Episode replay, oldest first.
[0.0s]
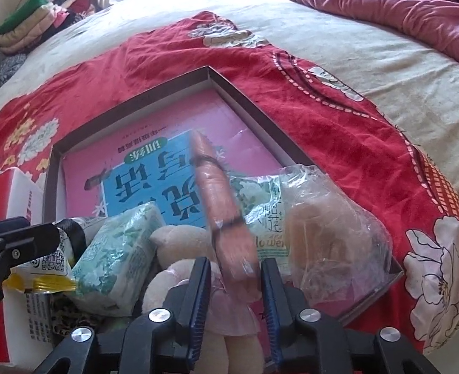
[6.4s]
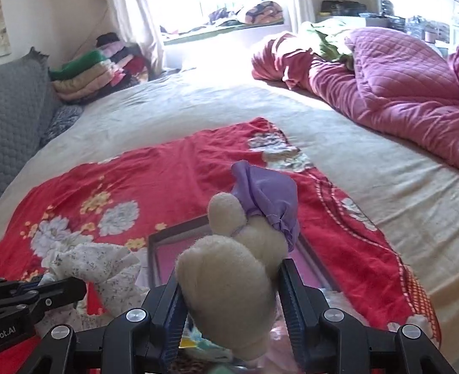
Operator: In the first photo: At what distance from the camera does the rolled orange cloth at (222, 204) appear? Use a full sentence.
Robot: The z-distance from the camera to the rolled orange cloth at (222, 204) is 12.7 cm.
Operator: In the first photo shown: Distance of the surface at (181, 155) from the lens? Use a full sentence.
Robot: In camera coordinates, the surface at (181, 155) has a depth of 25.6 cm.
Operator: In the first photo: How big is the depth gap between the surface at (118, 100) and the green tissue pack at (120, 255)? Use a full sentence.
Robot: The surface at (118, 100) is more remote from the camera than the green tissue pack at (120, 255) by 22.3 cm.
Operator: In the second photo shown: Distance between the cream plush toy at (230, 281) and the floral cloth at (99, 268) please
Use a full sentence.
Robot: The real-world distance between the cream plush toy at (230, 281) and the floral cloth at (99, 268) is approximately 12.8 cm.
